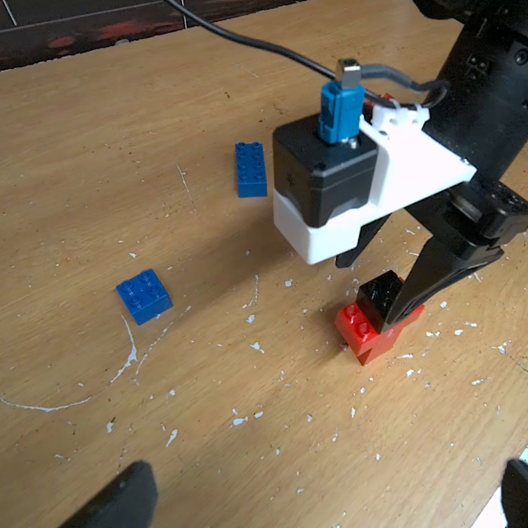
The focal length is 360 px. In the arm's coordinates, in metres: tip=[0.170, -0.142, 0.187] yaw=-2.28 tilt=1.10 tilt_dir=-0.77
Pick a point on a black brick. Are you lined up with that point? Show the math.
Black brick: at (376, 292)
Spot straight below the gripper: (285, 519)
Error right in the picture ≈ 0.054 m
Error up in the picture ≈ 0.123 m
Picture right, in the arm's axes = (cos(yaw), sin(yaw)) = (cos(-2.28), sin(-2.28)) = (-0.651, -0.759)
Picture up, in the arm's axes = (-sin(yaw), cos(yaw)) = (0.759, -0.651)
Move = error right × picture right + error up × picture up = 0.054 × (-0.651, -0.759) + 0.123 × (0.759, -0.651) = (0.058, -0.121) m
Target = tip + move = (0.170, -0.142) + (0.058, -0.121) = (0.228, -0.263) m
Distance to move = √(0.058² + (-0.121)²) = 0.134 m
Lined up (within 0.02 m)? 0.134 ≥ 0.02, so no
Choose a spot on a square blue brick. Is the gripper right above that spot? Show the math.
Square blue brick: at (145, 296)
Spot straight below the gripper: (285, 519)
Error right in the picture ≈ -0.125 m
Error up in the picture ≈ 0.146 m
Picture right, in the arm's axes = (cos(yaw), sin(yaw)) = (cos(-2.28), sin(-2.28)) = (-0.651, -0.759)
Picture up, in the arm's axes = (-sin(yaw), cos(yaw)) = (0.759, -0.651)
Move = error right × picture right + error up × picture up = -0.125 × (-0.651, -0.759) + 0.146 × (0.759, -0.651) = (0.192, 0.000) m
Target = tip + move = (0.170, -0.142) + (0.192, 0.000) = (0.362, -0.142) m
Distance to move = √(0.192² + 0.000²) = 0.192 m
Lined up (within 0.02 m)? 0.192 ≥ 0.02, so no
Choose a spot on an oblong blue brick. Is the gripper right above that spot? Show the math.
Oblong blue brick: at (250, 169)
Spot straight below the gripper: (285, 519)
Error right in the picture ≈ -0.054 m
Error up in the picture ≈ 0.301 m
Picture right, in the arm's axes = (cos(yaw), sin(yaw)) = (cos(-2.28), sin(-2.28)) = (-0.651, -0.759)
Picture up, in the arm's axes = (-sin(yaw), cos(yaw)) = (0.759, -0.651)
Move = error right × picture right + error up × picture up = -0.054 × (-0.651, -0.759) + 0.301 × (0.759, -0.651) = (0.264, -0.155) m
Target = tip + move = (0.170, -0.142) + (0.264, -0.155) = (0.434, -0.297) m
Distance to move = √(0.264² + (-0.155)²) = 0.306 m
Lined up (within 0.02 m)? 0.306 ≥ 0.02, so no
